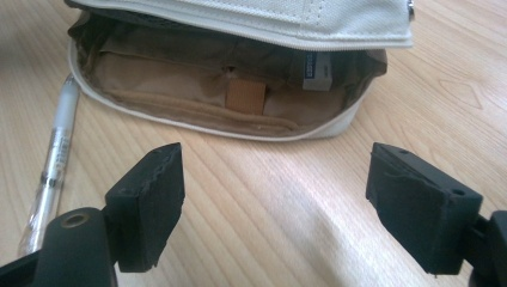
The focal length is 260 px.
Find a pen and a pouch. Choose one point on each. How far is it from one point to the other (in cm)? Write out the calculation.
Pen: at (43, 212), depth: about 15.4 cm
Pouch: at (243, 68), depth: about 18.0 cm
Offset across the image: about 15.0 cm
Depth offset = 18.0 - 15.4 = 2.6 cm
Total distance = sqrt(offset across the image^2 + depth offset^2) = sqrt(15.0^2 + 2.6^2) = 15.2 cm
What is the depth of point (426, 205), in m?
0.070
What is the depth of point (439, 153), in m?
0.158
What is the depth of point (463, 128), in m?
0.164
